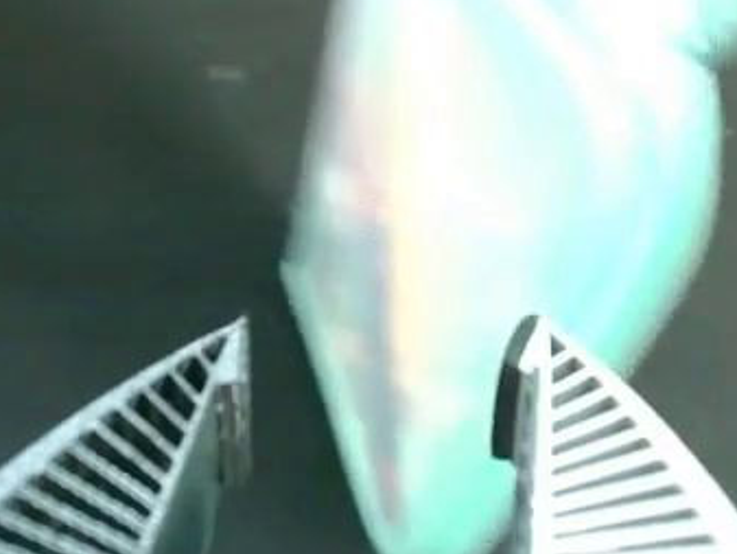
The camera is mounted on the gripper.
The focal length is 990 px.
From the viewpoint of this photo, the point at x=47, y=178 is 359 mm away.
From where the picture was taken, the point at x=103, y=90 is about 375 mm away.
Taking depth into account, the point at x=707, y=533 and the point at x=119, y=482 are 56 mm apart.
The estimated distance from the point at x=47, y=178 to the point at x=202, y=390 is 258 mm.
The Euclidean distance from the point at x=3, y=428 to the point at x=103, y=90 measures 131 mm.
